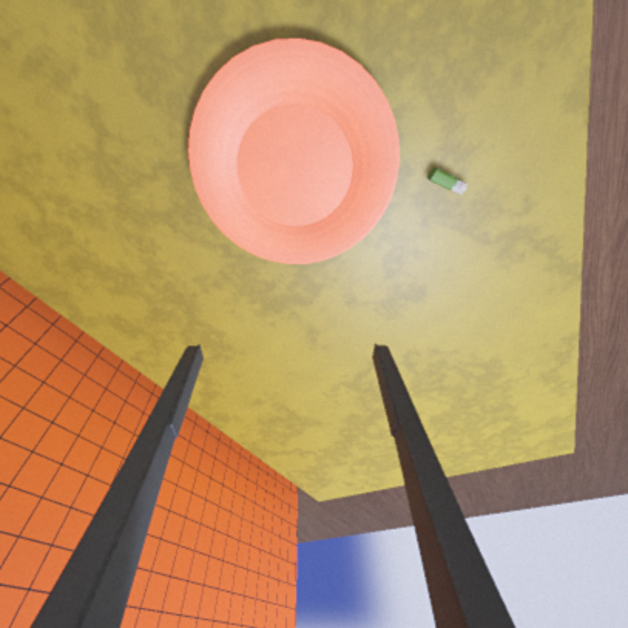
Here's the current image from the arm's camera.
Between the plate located at (293, 151) and pixel (354, 491), the one closer to the camera is the plate located at (293, 151).
Of the two, pixel (324, 335) and pixel (571, 118), the one nearest the camera is pixel (571, 118).
The distance from the camera to the plug located at (446, 181) comes out to 34.2 cm.
Measured from the camera, pixel (622, 213) is 128.4 cm away.
The distance from the camera to pixel (599, 315) comes out to 164.8 cm.
